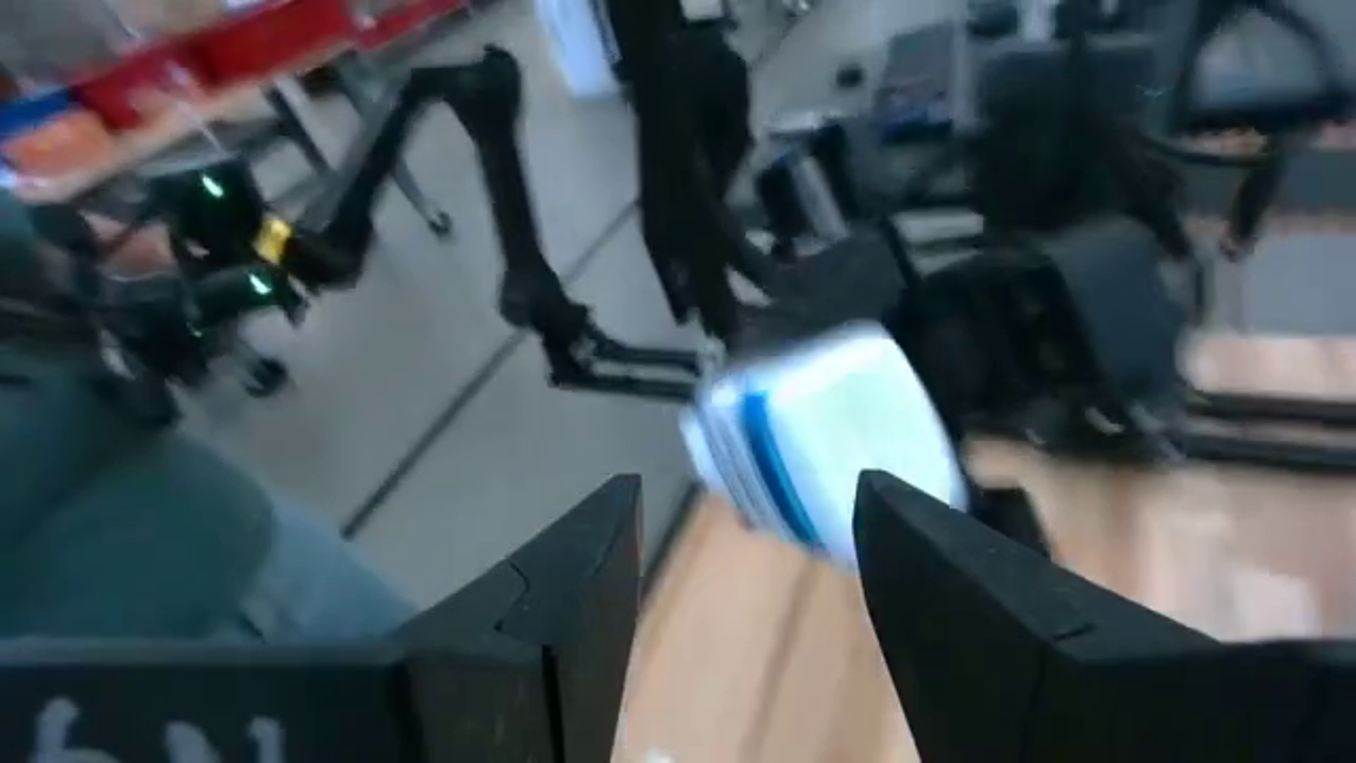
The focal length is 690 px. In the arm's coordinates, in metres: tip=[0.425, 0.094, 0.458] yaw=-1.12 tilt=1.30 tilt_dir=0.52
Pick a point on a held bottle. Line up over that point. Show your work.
Held bottle: at (816, 450)
Going straight down, the gripper lands: below the picture
Gap right in the picture ~ 0.013 m
Gap up in the picture ~ 0.036 m
Picture right, in the arm's axes = (cos(yaw), sin(yaw)) = (cos(-1.12), sin(-1.12)) = (0.436, -0.900)
Picture up, in the arm's axes = (-sin(yaw), cos(yaw)) = (0.900, 0.436)
Move = gap right * picture right + gap up * picture up = 0.013 * (0.436, -0.900) + 0.036 * (0.900, 0.436) = (0.038, 0.004) m
Goal = tip + move = (0.425, 0.094) + (0.038, 0.004) = (0.463, 0.098) m
Length of the move = sqrt(0.038**2 + 0.004**2) = 0.038 m
Lined up before the move (within 0.02 m)? 0.038 >= 0.02, so no
